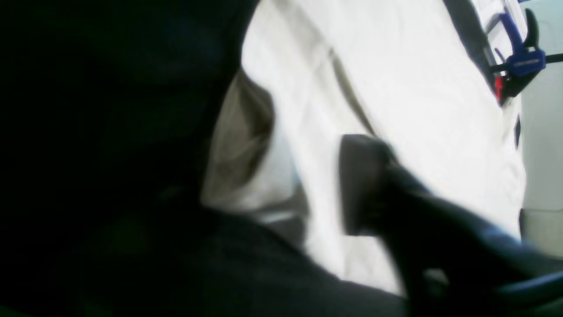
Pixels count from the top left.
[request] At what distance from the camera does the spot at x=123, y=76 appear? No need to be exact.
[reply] 10 cm
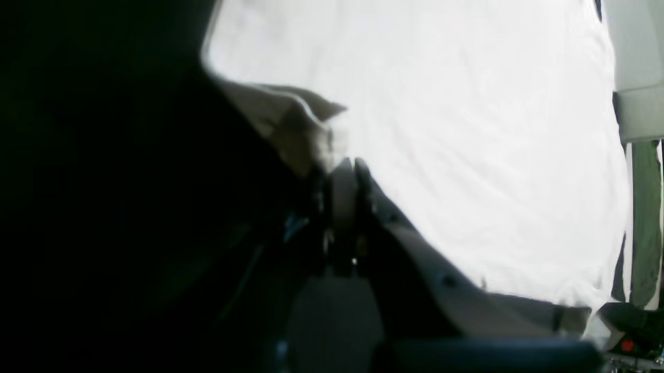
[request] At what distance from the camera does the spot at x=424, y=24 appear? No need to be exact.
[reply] 22 cm
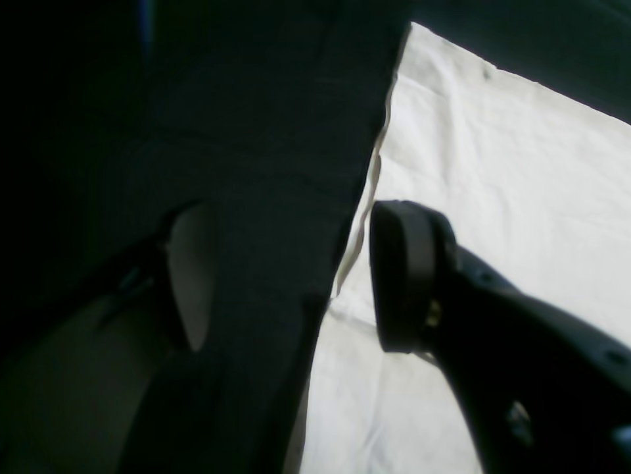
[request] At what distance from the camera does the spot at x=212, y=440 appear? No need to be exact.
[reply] 22 cm
